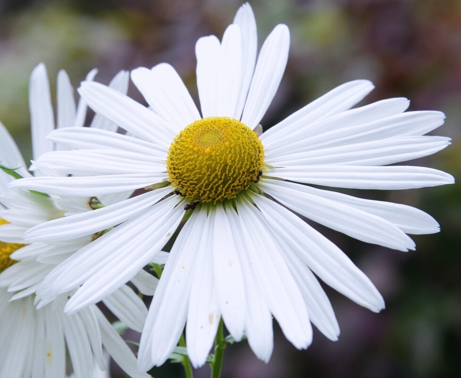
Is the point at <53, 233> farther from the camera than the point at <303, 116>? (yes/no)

no

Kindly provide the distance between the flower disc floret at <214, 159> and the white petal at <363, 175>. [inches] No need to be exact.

approx. 1 inch

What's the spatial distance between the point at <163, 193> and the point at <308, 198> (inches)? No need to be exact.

approx. 1 inch

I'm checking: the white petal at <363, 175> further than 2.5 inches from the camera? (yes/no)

yes

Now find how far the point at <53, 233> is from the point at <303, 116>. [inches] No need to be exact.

approx. 2 inches

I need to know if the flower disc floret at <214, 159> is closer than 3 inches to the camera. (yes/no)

no

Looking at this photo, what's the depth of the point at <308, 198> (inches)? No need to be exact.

approx. 5 inches

